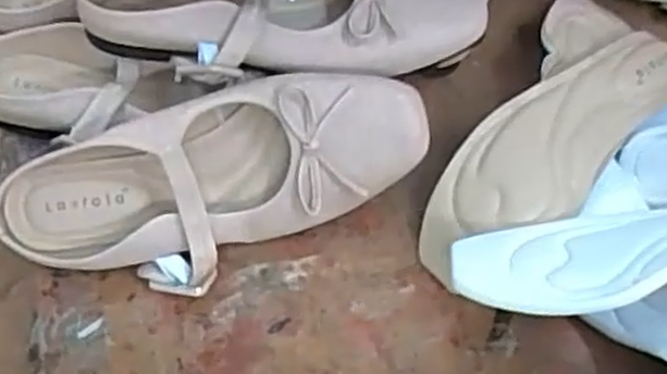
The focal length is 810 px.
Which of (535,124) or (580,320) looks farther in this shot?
(535,124)

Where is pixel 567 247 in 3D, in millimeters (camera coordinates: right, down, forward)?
(126, 33, 430)

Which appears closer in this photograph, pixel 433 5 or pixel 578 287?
pixel 578 287

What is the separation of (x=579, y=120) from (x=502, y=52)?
100mm

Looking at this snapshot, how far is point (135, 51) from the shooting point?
1.662 feet

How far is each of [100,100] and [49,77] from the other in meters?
0.085

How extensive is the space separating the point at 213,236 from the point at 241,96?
0.267 ft

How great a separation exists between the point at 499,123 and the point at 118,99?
0.230 meters

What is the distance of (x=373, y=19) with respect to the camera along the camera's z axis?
0.482 metres

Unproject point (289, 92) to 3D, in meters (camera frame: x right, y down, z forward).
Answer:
(-0.024, -0.051, 0.446)

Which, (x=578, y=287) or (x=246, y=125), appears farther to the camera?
(x=246, y=125)

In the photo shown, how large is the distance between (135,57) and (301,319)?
19.6 cm

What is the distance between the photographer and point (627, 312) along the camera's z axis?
42.4 cm

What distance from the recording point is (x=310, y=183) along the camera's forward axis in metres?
0.460

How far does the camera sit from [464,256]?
1.385 ft

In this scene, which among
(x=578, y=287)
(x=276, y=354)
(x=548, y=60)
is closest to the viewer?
(x=578, y=287)

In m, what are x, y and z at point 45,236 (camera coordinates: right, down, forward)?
(-0.169, 0.029, 0.474)

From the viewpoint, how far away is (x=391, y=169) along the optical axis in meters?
0.461

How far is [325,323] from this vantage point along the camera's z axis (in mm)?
458

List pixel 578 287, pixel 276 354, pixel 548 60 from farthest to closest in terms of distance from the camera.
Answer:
1. pixel 548 60
2. pixel 276 354
3. pixel 578 287

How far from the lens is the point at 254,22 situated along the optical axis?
475mm

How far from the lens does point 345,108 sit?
0.445 m

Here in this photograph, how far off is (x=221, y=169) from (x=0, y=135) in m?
0.171
